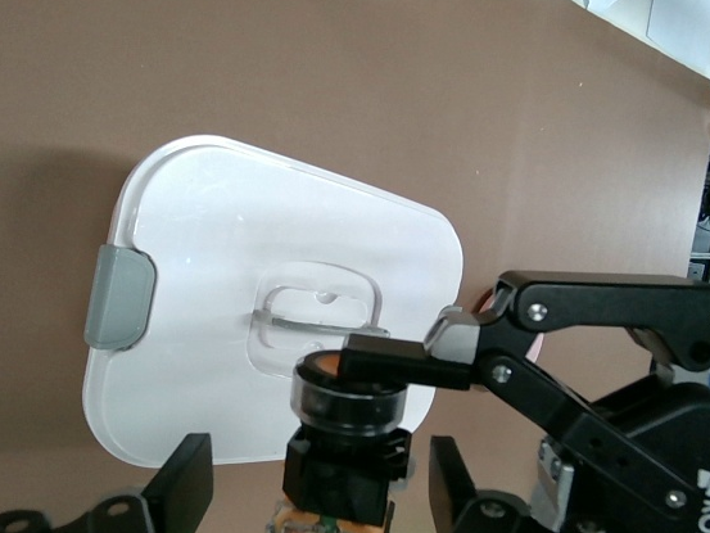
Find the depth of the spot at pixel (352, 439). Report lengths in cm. 21 cm
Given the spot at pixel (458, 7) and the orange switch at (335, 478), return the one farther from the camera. The spot at pixel (458, 7)
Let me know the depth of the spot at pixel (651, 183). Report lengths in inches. 42 in
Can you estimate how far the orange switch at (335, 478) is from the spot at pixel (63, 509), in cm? 37 cm
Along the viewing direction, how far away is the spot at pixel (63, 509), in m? 0.45 m
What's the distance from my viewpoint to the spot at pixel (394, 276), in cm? 47 cm
